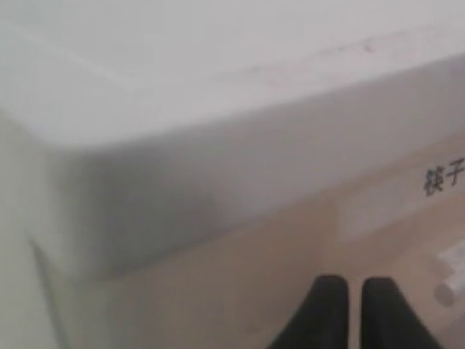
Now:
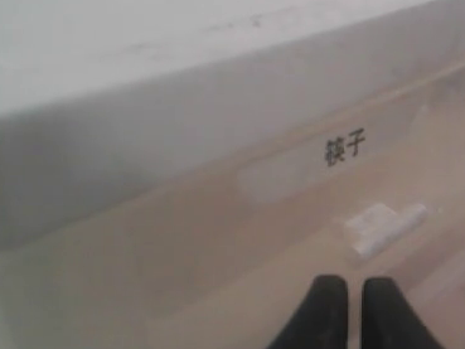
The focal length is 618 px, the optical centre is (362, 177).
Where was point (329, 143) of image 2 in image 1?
[429, 172]
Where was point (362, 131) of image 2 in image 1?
[462, 161]
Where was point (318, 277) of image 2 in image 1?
on the gripper
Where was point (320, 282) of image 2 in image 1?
on the gripper
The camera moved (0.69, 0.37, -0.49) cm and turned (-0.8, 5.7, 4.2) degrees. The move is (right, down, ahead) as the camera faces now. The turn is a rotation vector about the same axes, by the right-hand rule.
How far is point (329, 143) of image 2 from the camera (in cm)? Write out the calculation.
Same point in image 1: (429, 172)
Lens distortion: small
Without the rotation = (429, 172) rotated by (0.8, -5.7, -4.2) degrees = (366, 161)
Shift in x = 366 − 329 = 37 px
Pixels from centre = 366 − 362 = 4 px
Depth = (focal length × move right − pixels from centre × move ahead) ÷ shift = (618 × 0.69 − 4 × (-0.49)) ÷ 37 = (426.42 − (-1.96)) ÷ 37 = 428.38 ÷ 37 = 11.6 cm
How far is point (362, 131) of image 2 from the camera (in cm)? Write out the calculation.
Same point in image 1: (462, 161)
Lens distortion: small
Without the rotation = (462, 161) rotated by (0.8, -5.7, -4.2) degrees = (398, 148)
Shift in x = 398 − 362 = 36 px
Pixels from centre = 398 − 362 = 36 px
Depth = (focal length × move right − pixels from centre × move ahead) ÷ shift = (618 × 0.69 − 36 × (-0.49)) ÷ 36 = (426.42 − (-17.64)) ÷ 36 = 444.06 ÷ 36 = 12.3 cm
